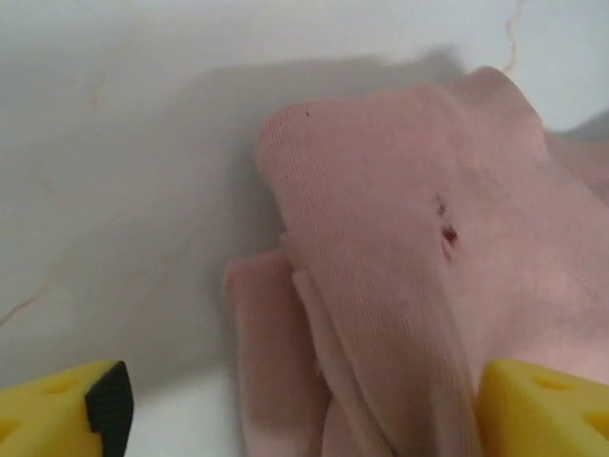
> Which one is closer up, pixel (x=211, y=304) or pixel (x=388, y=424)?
Pixel (x=388, y=424), by the look of it.
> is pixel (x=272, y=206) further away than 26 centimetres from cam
No.
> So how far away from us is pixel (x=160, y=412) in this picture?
I'd estimate 11.3 centimetres.
